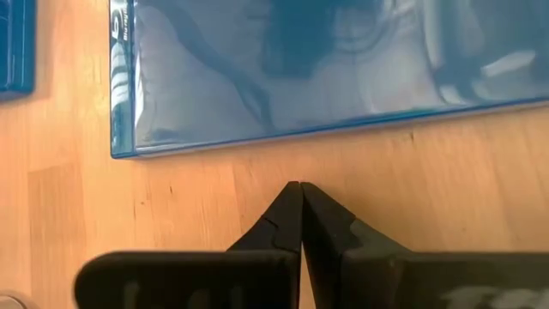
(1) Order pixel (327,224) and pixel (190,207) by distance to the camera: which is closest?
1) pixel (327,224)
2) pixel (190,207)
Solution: 1
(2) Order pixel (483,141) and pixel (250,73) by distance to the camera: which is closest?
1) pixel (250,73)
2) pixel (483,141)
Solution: 2
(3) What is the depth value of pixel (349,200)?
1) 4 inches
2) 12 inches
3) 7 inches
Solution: 1
